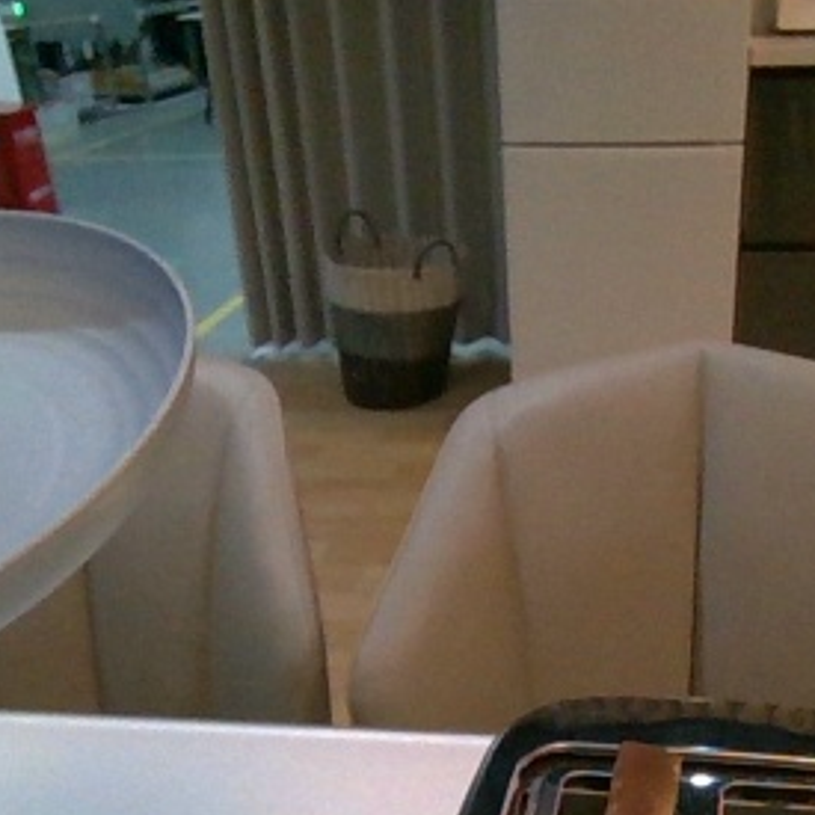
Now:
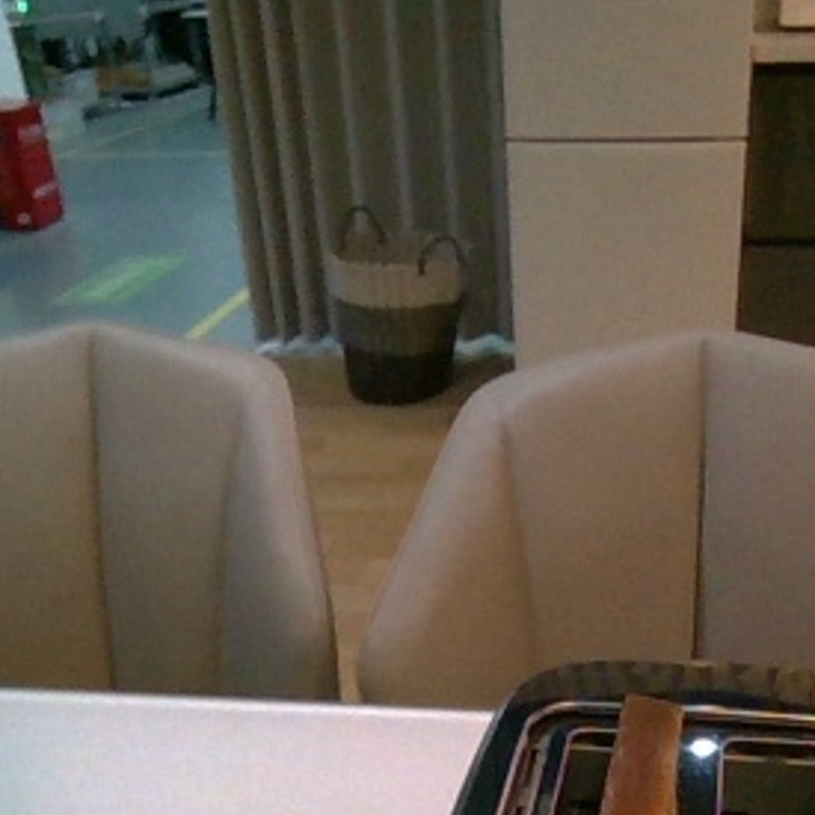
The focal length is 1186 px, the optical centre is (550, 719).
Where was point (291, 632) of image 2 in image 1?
[281, 649]
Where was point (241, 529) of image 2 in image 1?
[230, 545]
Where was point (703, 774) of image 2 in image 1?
[703, 812]
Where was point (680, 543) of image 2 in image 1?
[677, 560]
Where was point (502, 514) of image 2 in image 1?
[496, 530]
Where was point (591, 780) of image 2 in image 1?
out of view
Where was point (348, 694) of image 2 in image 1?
[338, 712]
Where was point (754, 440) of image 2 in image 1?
[753, 454]
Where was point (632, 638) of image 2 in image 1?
[629, 656]
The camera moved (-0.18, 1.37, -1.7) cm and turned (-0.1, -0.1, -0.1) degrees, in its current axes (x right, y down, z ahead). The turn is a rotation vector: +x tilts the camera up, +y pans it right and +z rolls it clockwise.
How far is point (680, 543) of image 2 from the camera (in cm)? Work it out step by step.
Match in image 1: (677, 560)
Lens distortion: small
With the camera's turn undone = (677, 560) rotated by (0.1, 0.1, 0.1) degrees = (679, 558)
Shift in y = 558 - 543 = 15 px
Pixels from centre = 558 - 719 = -161 px
Depth = (focal length × move down - pixels from centre × move ahead) / shift = (1186 × 1.37 - (-161) × (-1.7)) / 15 = (1624.82 - 273.7) / 15 = 1351.12 / 15 = 90.1 cm
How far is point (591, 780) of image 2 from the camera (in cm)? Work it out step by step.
Match in image 1: out of view, so can't triangulate
Depth by eye ≈ 42.3 cm
